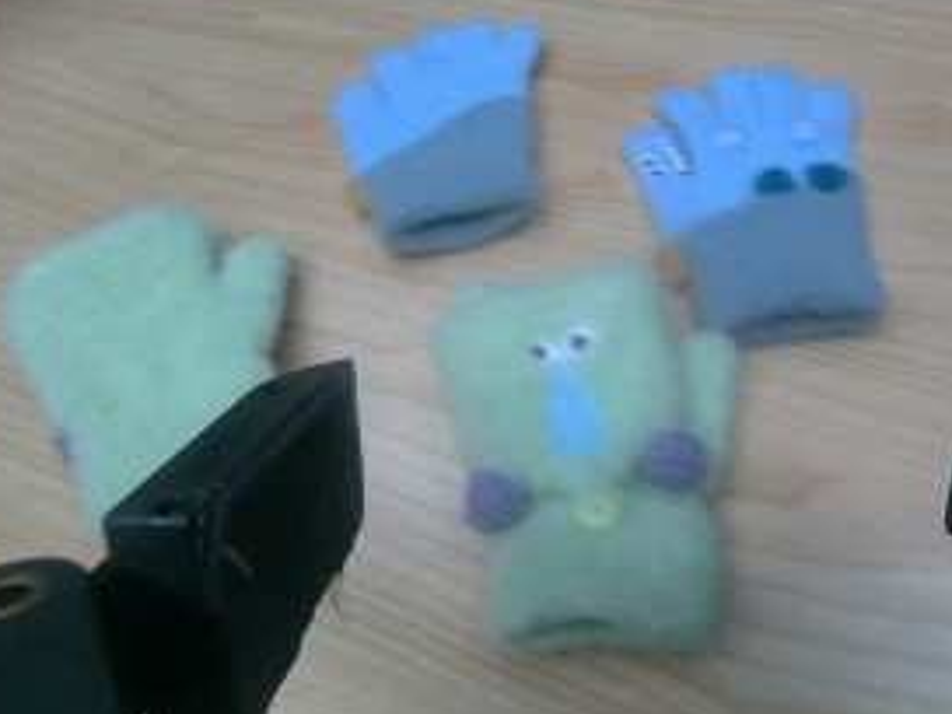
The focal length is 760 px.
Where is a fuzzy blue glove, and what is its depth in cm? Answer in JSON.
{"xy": [435, 120], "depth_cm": 28.9}
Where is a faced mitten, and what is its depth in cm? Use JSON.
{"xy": [593, 397], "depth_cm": 20.1}
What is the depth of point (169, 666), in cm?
6.6
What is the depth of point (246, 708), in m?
0.07
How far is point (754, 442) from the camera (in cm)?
21.6
